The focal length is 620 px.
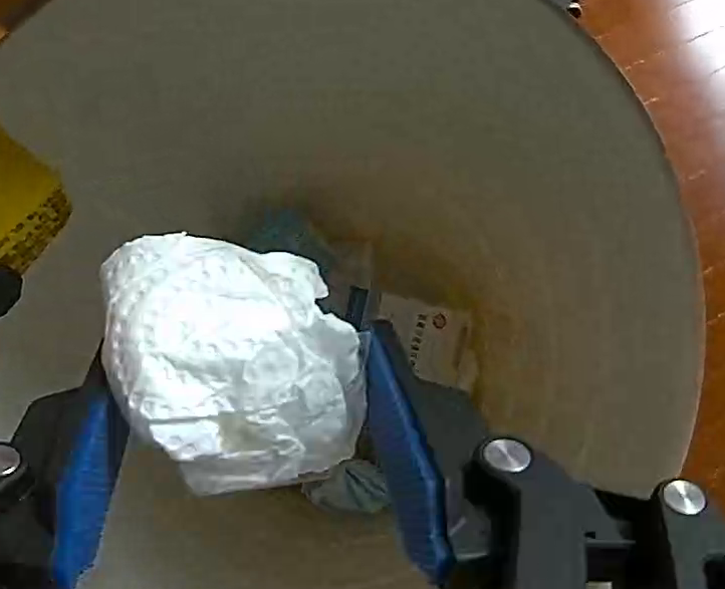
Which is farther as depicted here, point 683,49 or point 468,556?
point 683,49

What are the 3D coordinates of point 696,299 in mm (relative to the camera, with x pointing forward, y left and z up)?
(158, -95, -5)

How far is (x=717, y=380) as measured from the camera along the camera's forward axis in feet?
2.905

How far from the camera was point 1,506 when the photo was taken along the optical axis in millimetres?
66

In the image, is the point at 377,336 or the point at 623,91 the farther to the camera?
the point at 623,91

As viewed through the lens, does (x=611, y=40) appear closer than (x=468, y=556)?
No

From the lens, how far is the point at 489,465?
0.262 feet

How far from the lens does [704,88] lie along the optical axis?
94.4 centimetres

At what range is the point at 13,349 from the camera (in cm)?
21.4

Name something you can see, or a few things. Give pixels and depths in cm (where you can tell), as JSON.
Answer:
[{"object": "crumpled white paper ball", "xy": [238, 357], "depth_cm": 10.9}, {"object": "white bin", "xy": [282, 42]}]

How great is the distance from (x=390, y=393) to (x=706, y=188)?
102.4 cm

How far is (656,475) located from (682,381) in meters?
0.028

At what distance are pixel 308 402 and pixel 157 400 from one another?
0.027 meters

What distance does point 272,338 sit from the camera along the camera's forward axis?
4.38 inches

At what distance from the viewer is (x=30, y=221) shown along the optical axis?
0.134 metres

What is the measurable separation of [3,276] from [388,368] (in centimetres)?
8.5

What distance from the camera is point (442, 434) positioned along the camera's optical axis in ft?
0.293

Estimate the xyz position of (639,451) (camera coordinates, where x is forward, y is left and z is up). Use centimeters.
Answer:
(17.1, -8.4, -4.9)
